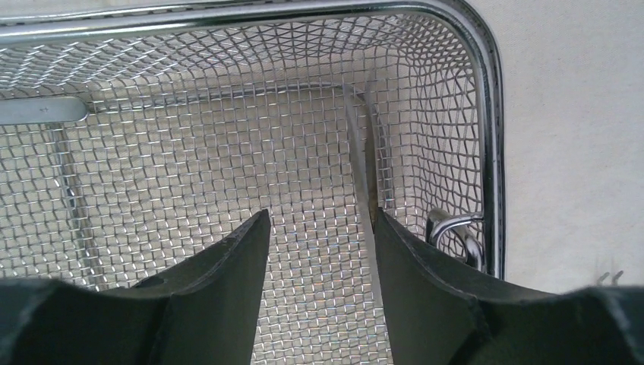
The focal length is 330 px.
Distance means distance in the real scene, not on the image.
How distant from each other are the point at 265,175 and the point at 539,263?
0.156m

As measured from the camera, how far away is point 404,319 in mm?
94

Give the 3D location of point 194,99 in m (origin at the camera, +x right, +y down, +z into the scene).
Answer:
(-0.061, -0.039, 0.152)

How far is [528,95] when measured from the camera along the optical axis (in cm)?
16.1

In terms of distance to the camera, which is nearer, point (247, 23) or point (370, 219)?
point (247, 23)

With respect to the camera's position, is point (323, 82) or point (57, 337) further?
point (323, 82)

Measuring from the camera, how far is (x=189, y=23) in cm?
8.4

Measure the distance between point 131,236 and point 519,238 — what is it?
0.664 ft

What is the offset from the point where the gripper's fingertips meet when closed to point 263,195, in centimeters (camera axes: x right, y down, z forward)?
(-2.9, -1.0, 1.4)

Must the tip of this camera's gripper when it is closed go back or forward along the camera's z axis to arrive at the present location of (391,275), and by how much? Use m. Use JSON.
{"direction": "back", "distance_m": 0.039}

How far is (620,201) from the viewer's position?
0.175 m

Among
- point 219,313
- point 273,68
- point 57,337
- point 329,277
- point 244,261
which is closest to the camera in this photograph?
point 57,337

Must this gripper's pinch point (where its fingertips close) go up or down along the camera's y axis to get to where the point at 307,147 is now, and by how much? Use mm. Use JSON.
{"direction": "up", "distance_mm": 34}

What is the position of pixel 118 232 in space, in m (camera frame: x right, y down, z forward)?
(-0.103, 0.025, 0.162)

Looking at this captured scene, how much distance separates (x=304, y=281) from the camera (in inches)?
6.83

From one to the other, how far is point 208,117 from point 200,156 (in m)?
0.019

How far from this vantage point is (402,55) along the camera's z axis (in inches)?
5.70

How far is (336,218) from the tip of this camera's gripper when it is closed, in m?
0.020

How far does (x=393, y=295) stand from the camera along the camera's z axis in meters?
0.107

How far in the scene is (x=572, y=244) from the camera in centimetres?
17.8

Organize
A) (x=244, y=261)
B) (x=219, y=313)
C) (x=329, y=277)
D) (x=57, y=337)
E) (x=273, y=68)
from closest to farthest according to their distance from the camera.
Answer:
(x=57, y=337) < (x=219, y=313) < (x=244, y=261) < (x=273, y=68) < (x=329, y=277)

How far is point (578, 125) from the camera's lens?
0.166m

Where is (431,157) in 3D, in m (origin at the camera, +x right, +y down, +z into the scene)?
(0.054, -0.012, 0.164)

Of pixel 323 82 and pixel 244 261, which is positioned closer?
pixel 244 261

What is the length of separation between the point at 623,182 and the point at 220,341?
0.211m

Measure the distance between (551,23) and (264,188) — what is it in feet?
0.525

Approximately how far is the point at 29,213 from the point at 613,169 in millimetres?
297
